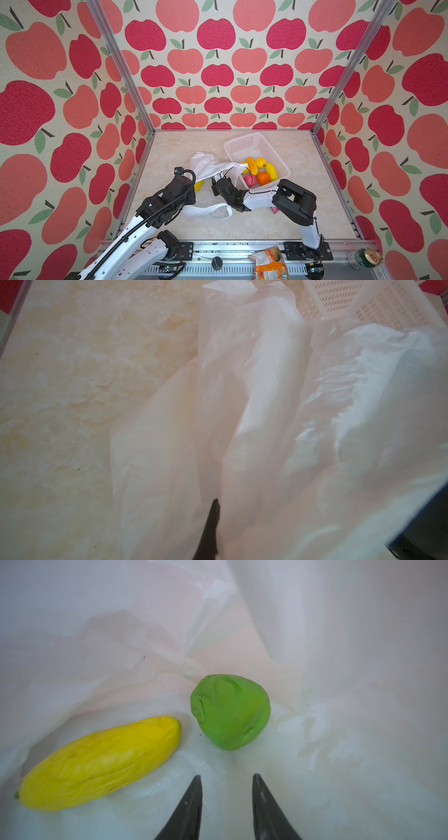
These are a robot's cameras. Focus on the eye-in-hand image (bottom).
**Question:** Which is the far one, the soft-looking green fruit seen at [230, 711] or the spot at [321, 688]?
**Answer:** the spot at [321, 688]

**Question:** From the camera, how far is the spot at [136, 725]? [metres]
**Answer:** 0.153 metres

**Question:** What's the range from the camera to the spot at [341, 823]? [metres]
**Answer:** 0.137 metres

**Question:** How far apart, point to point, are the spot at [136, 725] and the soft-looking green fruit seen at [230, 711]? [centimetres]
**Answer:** 9.3 centimetres

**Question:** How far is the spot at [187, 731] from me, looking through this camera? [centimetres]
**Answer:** 18.8 centimetres

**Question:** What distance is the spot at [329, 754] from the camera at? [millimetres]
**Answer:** 173 millimetres

